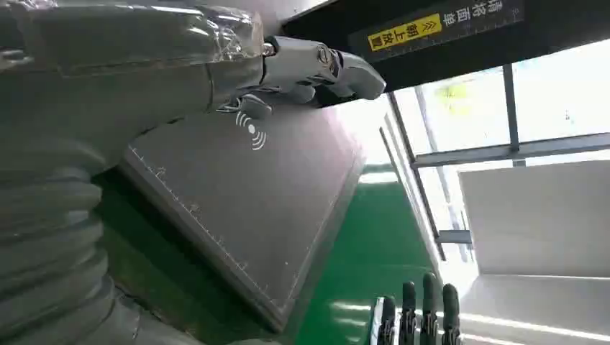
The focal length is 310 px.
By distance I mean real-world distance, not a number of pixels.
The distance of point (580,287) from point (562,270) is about 194 millimetres.
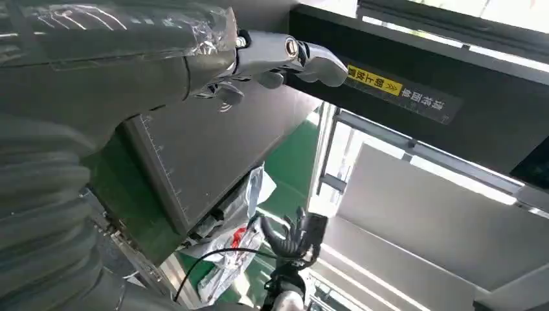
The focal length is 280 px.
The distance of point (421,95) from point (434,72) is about 38 millimetres.
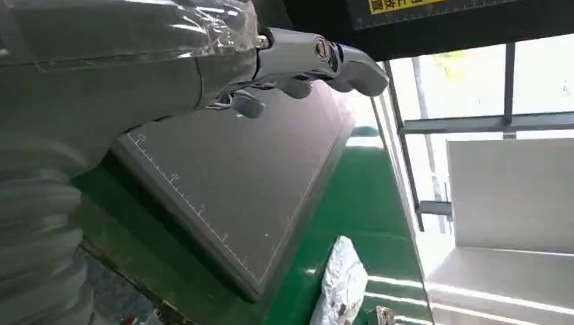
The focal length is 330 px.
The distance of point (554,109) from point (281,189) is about 2802 millimetres.
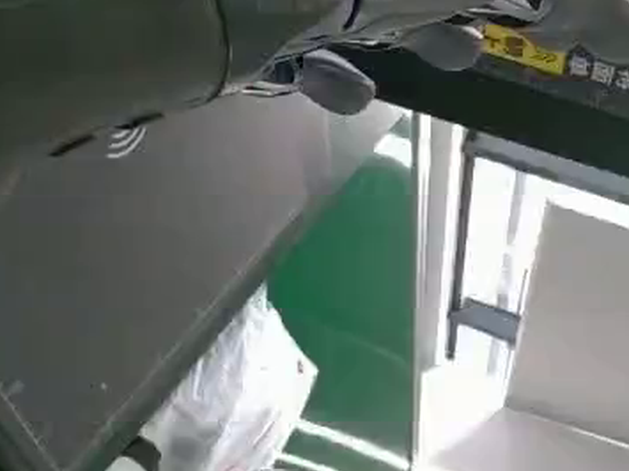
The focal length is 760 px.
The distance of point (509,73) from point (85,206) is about 260 millimetres.
